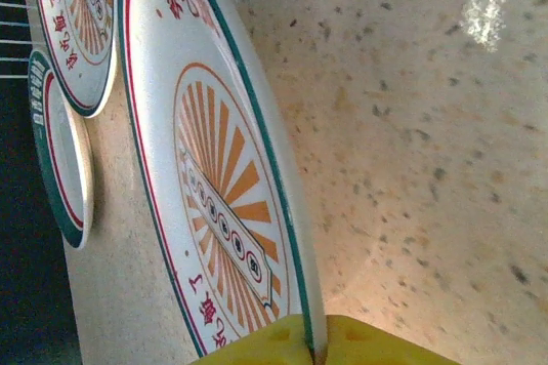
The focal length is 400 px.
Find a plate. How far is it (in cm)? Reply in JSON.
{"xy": [59, 130], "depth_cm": 39.2}
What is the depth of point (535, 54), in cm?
7.7
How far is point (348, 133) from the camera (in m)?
0.117
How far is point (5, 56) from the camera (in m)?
0.432
